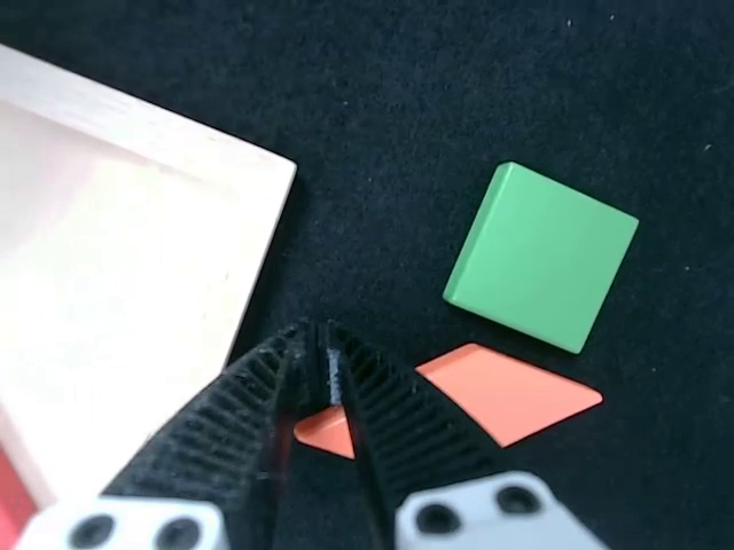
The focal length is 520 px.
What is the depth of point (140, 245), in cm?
12.0
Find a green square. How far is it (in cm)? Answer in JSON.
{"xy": [544, 249], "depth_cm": 12.3}
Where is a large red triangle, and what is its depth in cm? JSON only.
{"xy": [513, 398], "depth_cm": 12.6}
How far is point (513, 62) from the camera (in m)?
0.126
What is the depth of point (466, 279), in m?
0.122
